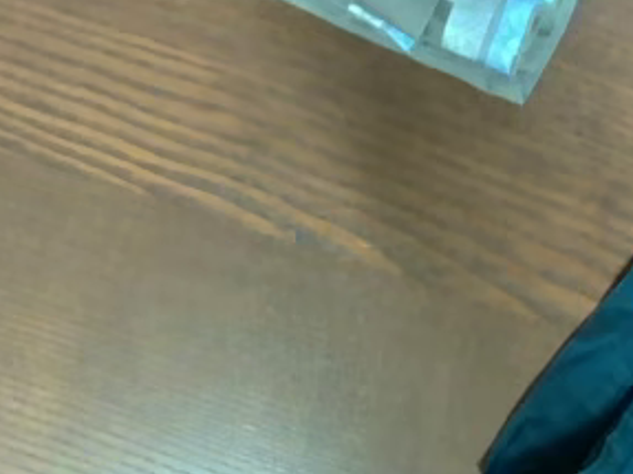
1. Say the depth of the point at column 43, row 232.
Along the camera's viewing axis, the point at column 43, row 232 is 0.378 metres out.
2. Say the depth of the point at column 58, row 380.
Along the camera's viewing axis, the point at column 58, row 380 is 0.364 metres out.
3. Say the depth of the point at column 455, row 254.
Along the camera's viewing axis, the point at column 455, row 254 is 0.375 metres out.
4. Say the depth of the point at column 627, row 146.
Along the camera's viewing axis, the point at column 627, row 146 is 0.385 metres out.
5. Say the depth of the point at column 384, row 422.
Along the camera's viewing axis, the point at column 384, row 422 is 0.359 metres out.
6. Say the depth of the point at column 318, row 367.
Along the camera's viewing axis, the point at column 318, row 367 is 0.365 metres out.
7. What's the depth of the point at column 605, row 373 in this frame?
Measured from the camera, the point at column 605, row 373 is 0.359 metres away.
